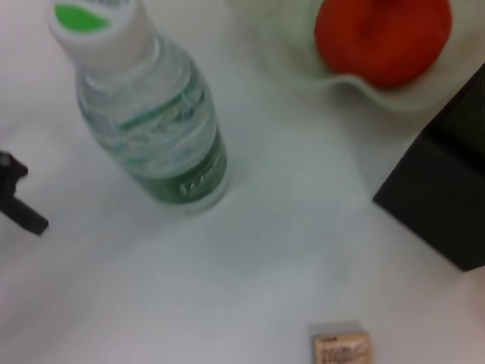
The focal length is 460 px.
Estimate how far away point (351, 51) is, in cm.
29.3
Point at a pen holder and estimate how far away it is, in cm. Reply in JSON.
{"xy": [448, 190], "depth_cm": 22.1}
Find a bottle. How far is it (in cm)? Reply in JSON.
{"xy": [151, 129], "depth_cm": 19.6}
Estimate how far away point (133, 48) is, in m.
0.16
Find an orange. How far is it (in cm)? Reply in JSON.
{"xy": [383, 38], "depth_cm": 29.2}
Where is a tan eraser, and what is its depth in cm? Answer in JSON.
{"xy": [342, 347], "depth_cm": 26.7}
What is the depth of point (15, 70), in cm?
35.7
